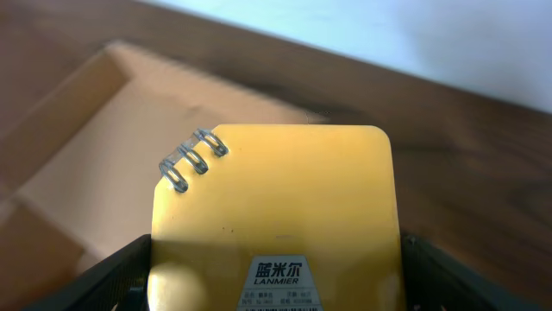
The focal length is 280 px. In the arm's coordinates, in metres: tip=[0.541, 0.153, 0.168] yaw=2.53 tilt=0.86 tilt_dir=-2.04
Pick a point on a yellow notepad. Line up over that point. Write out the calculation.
Yellow notepad: at (274, 229)
Going straight down, the gripper lands at: (272, 257)
Gap right in the picture ≈ 0.003 m
Gap up in the picture ≈ 0.007 m
Picture right, in the arm's axes = (cos(yaw), sin(yaw)) = (cos(2.53), sin(2.53)) = (-0.819, 0.574)
Picture up, in the arm's axes = (-sin(yaw), cos(yaw)) = (-0.574, -0.819)
Move = gap right * picture right + gap up * picture up = 0.003 * (-0.819, 0.574) + 0.007 * (-0.574, -0.819) = (-0.006, -0.004) m
New position = tip + move = (0.541, 0.153) + (-0.006, -0.004) = (0.535, 0.149) m
Distance to move = sqrt((-0.006)^2 + (-0.004)^2) = 0.007 m
Lined up already (within 0.02 m)? 0.007 < 0.02, so yes
